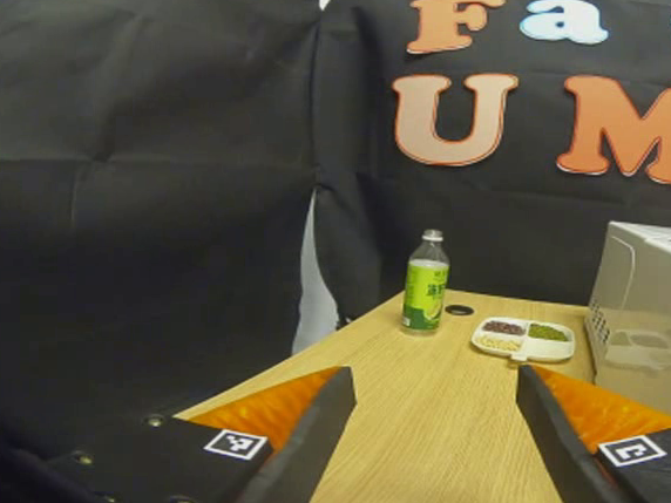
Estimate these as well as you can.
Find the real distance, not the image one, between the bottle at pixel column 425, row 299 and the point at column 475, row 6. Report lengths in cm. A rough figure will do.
I'd say 93 cm.
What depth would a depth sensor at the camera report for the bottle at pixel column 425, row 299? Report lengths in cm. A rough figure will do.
Close to 53 cm.
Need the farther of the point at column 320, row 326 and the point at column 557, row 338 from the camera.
The farther one is the point at column 320, row 326.
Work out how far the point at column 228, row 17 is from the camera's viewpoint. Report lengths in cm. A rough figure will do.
Estimated at 76 cm.
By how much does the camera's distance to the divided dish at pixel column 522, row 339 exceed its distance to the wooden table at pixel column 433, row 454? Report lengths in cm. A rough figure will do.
I'd say 23 cm.
